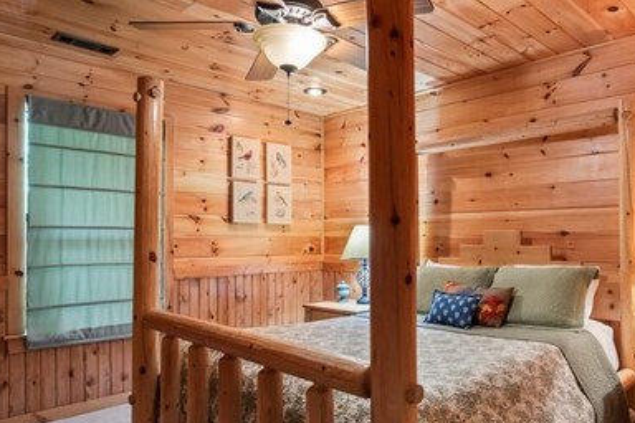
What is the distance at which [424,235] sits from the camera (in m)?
3.92

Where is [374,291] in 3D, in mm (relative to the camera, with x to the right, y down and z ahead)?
(156, 217, 1331)

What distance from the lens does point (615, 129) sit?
9.53 ft

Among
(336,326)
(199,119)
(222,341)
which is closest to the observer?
(222,341)

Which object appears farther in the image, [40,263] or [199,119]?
[199,119]

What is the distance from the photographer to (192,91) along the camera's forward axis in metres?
4.14

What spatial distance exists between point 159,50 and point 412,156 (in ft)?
8.62

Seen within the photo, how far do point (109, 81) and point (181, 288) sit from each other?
1591mm

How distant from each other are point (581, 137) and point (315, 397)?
2517mm

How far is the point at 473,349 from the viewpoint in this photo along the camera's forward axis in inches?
86.8

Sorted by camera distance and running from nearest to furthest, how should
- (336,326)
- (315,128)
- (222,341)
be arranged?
(222,341)
(336,326)
(315,128)

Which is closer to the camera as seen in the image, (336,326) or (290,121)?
(336,326)

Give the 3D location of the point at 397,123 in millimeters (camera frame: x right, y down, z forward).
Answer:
(216, -231, 1325)

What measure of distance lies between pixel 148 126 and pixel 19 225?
4.55 ft

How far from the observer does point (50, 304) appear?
3428mm

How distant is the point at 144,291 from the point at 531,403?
1833 mm

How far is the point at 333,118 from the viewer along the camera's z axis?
16.0 ft

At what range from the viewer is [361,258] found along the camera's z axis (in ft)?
13.0

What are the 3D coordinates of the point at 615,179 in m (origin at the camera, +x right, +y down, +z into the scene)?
(1.81, -0.19, 2.90)

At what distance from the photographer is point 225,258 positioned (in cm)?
429

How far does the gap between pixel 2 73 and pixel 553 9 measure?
10.7 ft

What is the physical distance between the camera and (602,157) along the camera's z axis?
297 centimetres

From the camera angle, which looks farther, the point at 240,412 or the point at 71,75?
the point at 71,75
